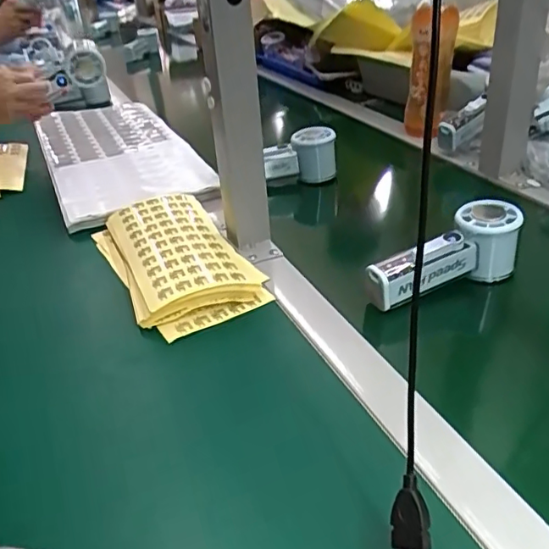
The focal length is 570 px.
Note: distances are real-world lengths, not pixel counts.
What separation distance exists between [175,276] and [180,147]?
36.4cm

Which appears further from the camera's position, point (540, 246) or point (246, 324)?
point (540, 246)

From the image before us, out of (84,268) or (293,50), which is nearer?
(84,268)

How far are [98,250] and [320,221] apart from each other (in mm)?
306

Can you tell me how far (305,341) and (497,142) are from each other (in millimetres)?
359

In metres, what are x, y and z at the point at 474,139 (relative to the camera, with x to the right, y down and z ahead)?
(0.258, -0.175, 0.743)

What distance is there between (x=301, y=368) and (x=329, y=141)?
1.037ft

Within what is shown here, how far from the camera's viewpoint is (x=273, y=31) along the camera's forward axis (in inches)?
44.06

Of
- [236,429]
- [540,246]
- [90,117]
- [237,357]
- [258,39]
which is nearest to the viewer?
[237,357]

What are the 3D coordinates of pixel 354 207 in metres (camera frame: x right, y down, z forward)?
(0.170, -0.141, 1.216)

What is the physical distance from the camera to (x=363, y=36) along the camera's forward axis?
1.054 meters

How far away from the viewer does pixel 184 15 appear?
1430mm

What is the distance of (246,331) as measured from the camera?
0.509m

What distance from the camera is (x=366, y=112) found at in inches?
39.24

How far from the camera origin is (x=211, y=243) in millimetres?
570

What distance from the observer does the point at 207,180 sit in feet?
2.626

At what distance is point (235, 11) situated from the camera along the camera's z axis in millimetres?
460

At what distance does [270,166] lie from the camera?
70.5 centimetres

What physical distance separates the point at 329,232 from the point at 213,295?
0.776 meters

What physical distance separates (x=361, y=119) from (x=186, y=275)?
0.597m

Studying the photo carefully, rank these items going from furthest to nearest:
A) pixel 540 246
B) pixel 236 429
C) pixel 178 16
pixel 178 16 → pixel 540 246 → pixel 236 429

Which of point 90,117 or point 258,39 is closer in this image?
point 90,117

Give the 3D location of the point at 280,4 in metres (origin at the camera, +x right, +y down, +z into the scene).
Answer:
(0.011, -0.546, 1.161)
